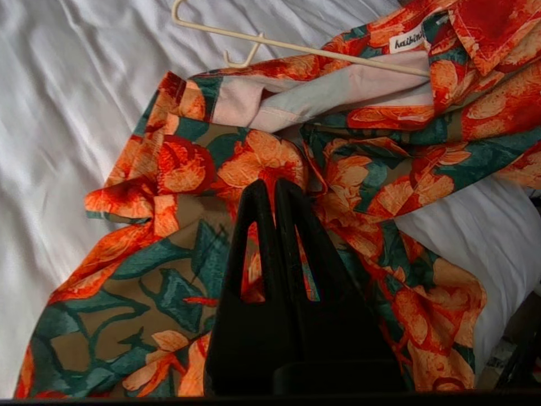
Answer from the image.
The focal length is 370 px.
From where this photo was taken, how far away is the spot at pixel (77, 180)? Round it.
29 cm
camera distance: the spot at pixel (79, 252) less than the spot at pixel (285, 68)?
Yes
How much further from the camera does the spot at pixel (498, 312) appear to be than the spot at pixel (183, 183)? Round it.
22 cm
